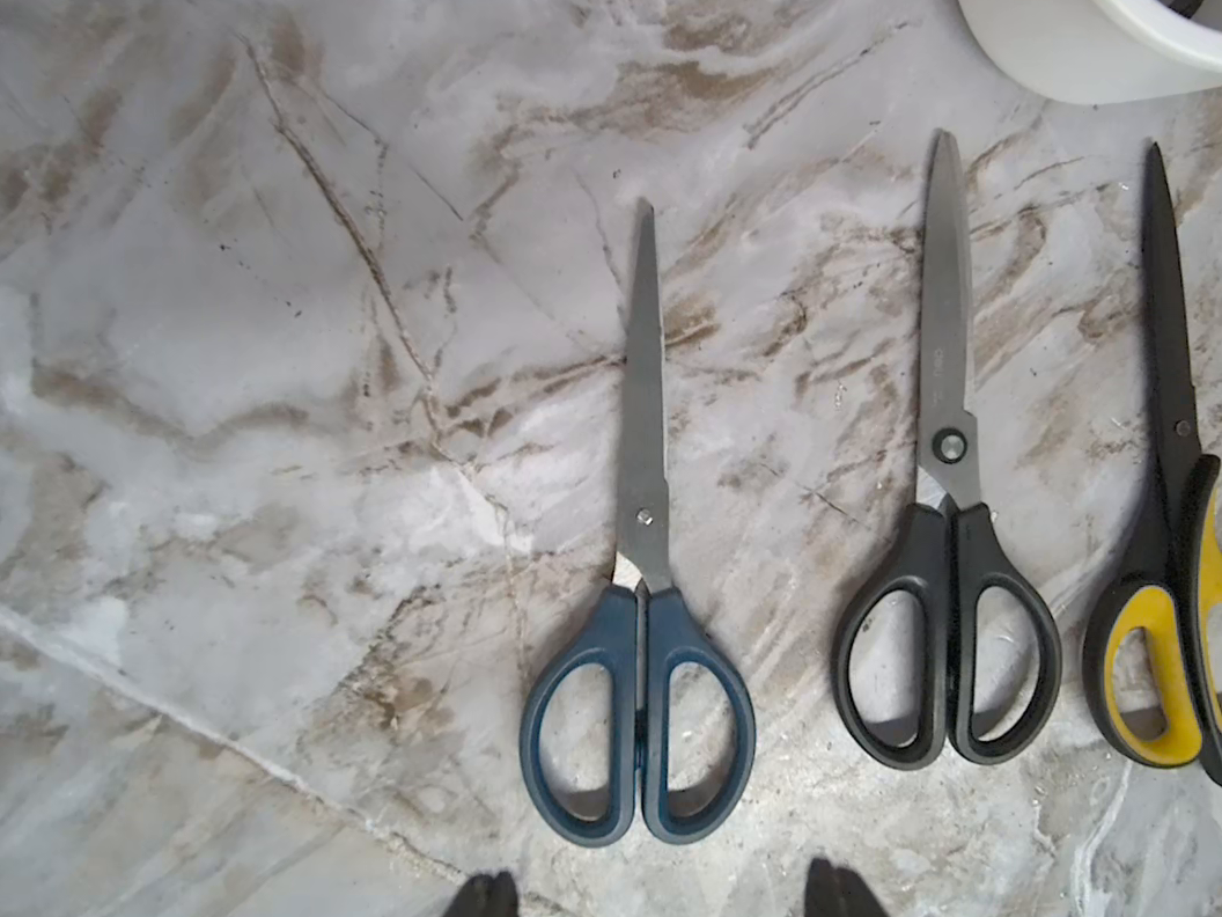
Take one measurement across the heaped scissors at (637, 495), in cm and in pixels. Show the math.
True size: about 14.8 cm
Edges: (637, 235), (637, 797)
Size in the image = 797 - 235 = 562 px
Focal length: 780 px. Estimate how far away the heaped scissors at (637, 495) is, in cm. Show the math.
Depth = focal length * true size / size in the image = 780 * 14.8 / 562 = 20.5 cm
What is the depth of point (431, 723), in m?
0.22
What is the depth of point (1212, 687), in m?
0.23
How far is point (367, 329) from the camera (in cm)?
20.7
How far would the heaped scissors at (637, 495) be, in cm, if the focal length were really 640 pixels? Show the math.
Depth = focal length * true size / size in the image = 640 * 14.8 / 562 = 16.9 cm
